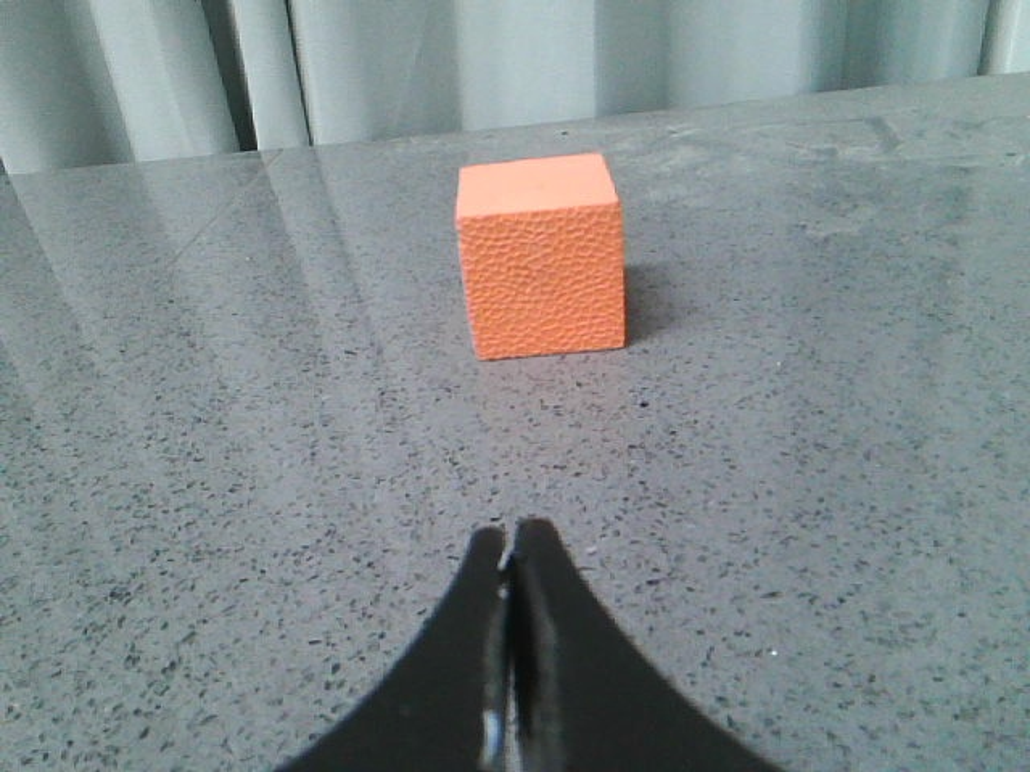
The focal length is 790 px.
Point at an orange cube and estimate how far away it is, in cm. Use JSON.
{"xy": [538, 217], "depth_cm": 28.5}
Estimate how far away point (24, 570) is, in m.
0.241
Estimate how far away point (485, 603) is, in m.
0.089
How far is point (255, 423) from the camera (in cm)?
29.8
